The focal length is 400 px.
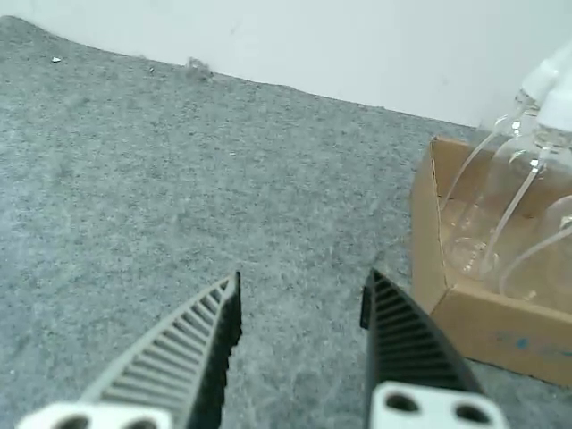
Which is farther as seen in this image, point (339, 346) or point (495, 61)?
point (495, 61)

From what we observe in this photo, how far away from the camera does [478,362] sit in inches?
9.51

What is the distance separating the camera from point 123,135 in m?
0.35

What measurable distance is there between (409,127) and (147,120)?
0.25 metres

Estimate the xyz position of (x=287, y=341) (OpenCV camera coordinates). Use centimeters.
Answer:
(0.2, 7.1, 23.2)

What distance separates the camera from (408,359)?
3.45 inches

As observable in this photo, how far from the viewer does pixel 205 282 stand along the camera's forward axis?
0.831 ft

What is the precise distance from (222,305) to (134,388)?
34 millimetres

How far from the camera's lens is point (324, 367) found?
8.82 inches

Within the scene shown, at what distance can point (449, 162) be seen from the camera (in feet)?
1.04

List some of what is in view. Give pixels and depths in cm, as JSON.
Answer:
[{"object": "box", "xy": [456, 305], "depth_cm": 21.9}]

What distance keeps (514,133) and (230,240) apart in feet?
0.63

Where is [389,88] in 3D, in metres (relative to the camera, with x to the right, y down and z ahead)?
(0.118, -0.144, 0.452)

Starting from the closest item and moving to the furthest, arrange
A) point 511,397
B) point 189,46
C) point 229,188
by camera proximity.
point 511,397
point 229,188
point 189,46

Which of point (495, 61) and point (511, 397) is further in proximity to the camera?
point (495, 61)

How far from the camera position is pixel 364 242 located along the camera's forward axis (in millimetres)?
295

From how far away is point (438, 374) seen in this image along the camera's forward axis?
0.272 feet

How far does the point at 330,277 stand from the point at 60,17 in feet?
1.40
